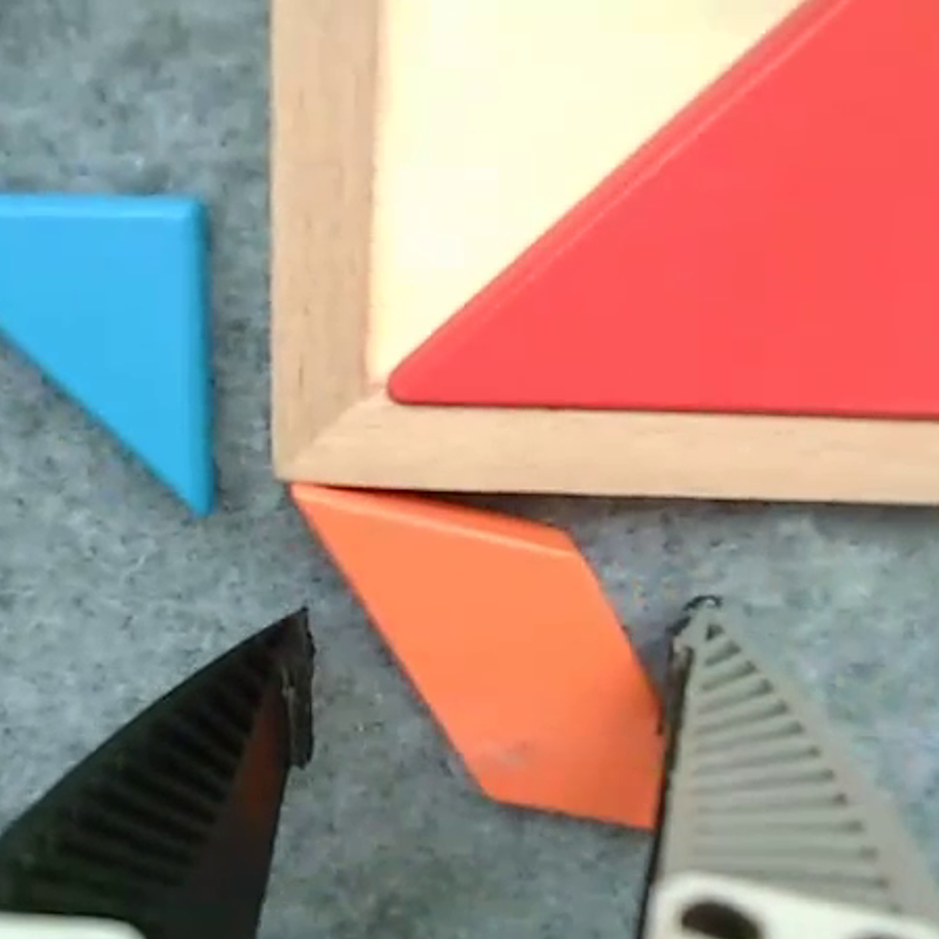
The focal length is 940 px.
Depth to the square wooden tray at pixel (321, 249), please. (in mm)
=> about 96 mm
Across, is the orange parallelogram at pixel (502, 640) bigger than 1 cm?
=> yes
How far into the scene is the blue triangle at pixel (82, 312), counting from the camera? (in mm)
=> about 98 mm
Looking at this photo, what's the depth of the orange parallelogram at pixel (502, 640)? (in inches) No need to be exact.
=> about 4 in
